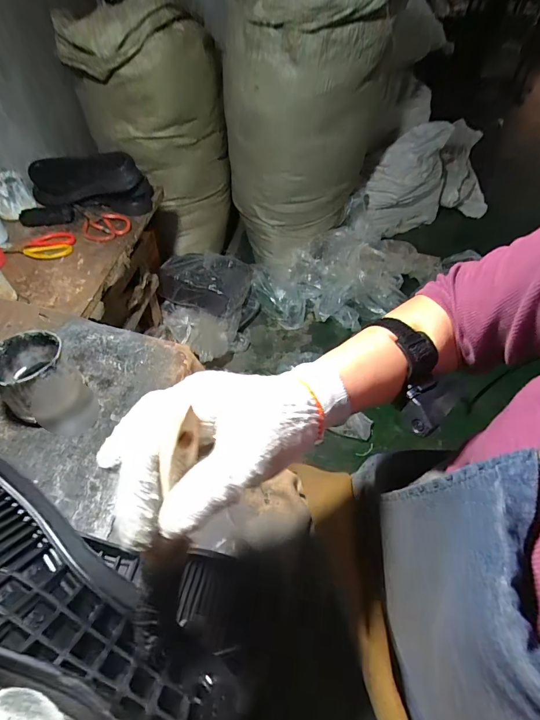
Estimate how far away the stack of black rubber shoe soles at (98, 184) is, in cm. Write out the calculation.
Edges: (28, 174), (152, 188)
Actual size ≈ 31.1 cm
Size in the image = sqrt((152 - 28)^2 + (188 - 174)^2) = 125 px
Focal length ≈ 350 px
Depth = focal length * actual size / size in the image = 350 * 31.1 / 125 = 87.1 cm
